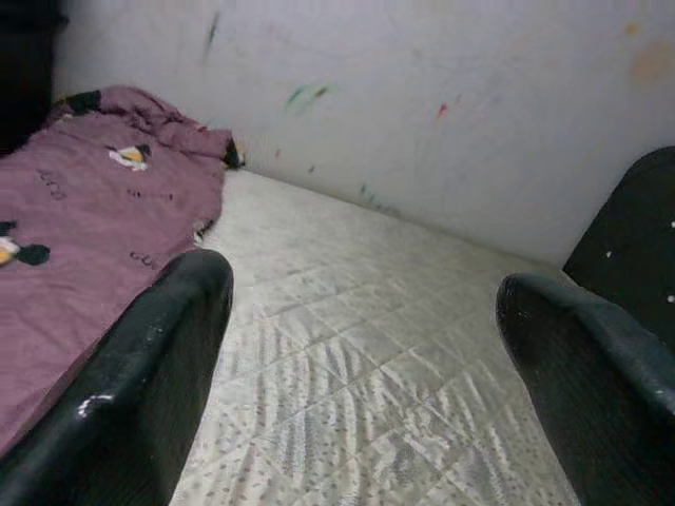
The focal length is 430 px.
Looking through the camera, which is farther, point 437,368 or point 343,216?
point 343,216

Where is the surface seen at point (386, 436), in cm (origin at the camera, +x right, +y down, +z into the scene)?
(6.6, 27.2, 62.5)

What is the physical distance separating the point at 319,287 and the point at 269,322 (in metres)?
0.184

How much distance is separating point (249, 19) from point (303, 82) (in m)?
0.223

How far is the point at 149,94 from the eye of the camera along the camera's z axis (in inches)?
49.94

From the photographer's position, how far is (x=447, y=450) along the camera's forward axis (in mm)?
642

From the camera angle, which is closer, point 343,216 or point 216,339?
point 216,339

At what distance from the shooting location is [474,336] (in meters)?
0.968

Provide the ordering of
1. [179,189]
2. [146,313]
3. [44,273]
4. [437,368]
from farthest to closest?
1. [179,189]
2. [437,368]
3. [44,273]
4. [146,313]

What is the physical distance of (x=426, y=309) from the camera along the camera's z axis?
1.002 metres

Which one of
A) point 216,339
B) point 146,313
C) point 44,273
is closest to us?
point 146,313

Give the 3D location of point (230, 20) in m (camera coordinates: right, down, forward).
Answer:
(-0.313, -0.653, 1.209)

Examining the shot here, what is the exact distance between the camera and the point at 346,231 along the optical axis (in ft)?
4.062

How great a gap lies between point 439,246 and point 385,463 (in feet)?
3.021

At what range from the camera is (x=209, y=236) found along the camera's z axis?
0.938m

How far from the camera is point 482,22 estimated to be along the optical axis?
1262mm

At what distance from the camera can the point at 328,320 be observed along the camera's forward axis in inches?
32.35

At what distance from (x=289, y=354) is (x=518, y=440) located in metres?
0.412

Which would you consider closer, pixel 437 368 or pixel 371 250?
pixel 437 368

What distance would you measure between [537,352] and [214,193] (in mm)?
1057

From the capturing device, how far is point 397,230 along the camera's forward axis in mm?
1396

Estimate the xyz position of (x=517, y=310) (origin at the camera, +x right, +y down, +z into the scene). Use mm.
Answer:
(39, 13, 96)

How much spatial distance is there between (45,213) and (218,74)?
2.283 feet
